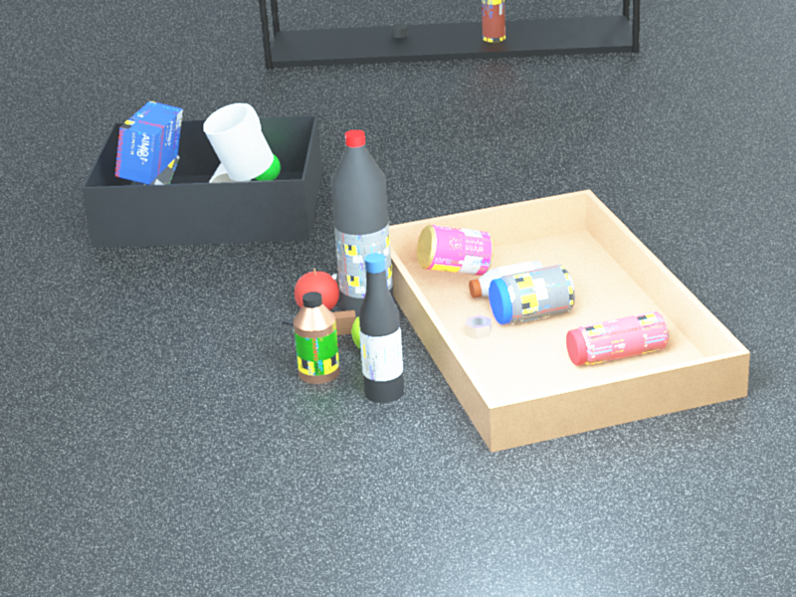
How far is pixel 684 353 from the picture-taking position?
7.922 feet

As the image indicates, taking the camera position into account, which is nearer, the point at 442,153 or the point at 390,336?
the point at 390,336

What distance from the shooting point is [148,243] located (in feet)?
9.33

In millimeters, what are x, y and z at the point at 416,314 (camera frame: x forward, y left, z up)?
(2499, -29, -26)

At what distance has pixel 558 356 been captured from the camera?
2.43m

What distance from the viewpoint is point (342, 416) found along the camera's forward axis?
2320 millimetres

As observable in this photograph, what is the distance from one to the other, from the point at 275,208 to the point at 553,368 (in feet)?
2.19

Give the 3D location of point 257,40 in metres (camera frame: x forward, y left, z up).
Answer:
(3.784, 0.341, 0.625)

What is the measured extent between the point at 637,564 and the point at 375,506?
0.36 m

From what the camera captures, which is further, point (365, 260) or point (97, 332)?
point (97, 332)

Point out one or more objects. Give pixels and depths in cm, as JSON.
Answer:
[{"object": "jar", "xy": [617, 338], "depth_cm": 237.4}, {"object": "nut", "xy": [478, 326], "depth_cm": 248.1}]

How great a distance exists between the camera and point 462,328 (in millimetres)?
2519

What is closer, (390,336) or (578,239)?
(390,336)

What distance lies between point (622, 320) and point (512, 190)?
63.5cm

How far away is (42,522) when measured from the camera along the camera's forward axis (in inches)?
83.90

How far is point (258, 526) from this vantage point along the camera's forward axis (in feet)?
6.88

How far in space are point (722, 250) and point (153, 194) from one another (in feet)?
3.31

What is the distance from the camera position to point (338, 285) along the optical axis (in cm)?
267.7
